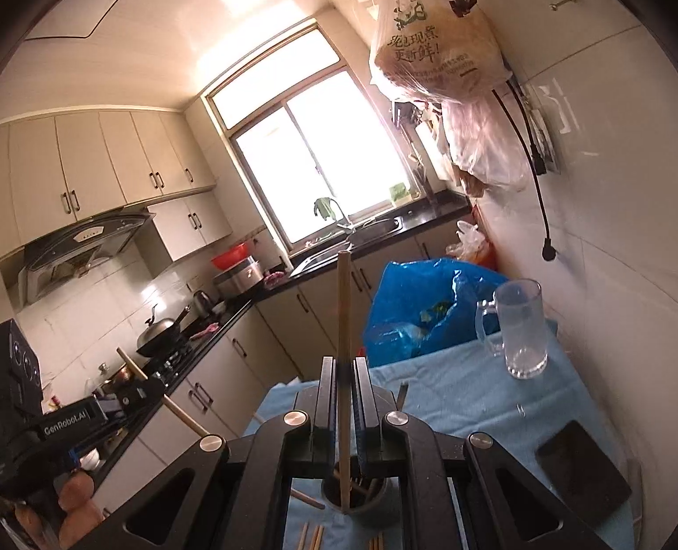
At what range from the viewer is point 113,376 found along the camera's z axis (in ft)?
2.708

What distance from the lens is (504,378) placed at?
0.379m

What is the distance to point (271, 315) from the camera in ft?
5.704

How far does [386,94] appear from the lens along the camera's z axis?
0.479 meters

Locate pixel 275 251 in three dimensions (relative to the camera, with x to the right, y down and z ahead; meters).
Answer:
(-0.515, -0.194, 2.166)

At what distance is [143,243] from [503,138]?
78.30 inches

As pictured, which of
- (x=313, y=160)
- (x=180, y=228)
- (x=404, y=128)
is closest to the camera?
(x=404, y=128)

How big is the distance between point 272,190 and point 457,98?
6.338ft

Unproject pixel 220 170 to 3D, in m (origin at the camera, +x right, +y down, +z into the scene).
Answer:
(-0.992, -0.894, 2.005)

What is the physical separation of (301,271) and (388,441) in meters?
1.660

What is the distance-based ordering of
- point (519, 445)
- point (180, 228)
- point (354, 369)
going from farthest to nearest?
point (180, 228)
point (519, 445)
point (354, 369)

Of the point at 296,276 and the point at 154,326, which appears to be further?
the point at 296,276

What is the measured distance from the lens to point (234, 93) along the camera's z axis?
6.020 ft

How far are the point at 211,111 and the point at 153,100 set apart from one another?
564 mm

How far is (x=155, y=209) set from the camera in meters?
1.459

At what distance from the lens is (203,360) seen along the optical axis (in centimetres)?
118.3

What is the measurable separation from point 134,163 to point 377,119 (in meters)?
1.699

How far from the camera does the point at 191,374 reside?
1.083m

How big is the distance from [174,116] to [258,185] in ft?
3.464

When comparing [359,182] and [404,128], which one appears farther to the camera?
[359,182]

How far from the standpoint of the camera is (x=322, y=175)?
6.471 feet

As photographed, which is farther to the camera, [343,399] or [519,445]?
[519,445]

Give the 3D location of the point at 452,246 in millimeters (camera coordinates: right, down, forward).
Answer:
(536, -139, 1196)
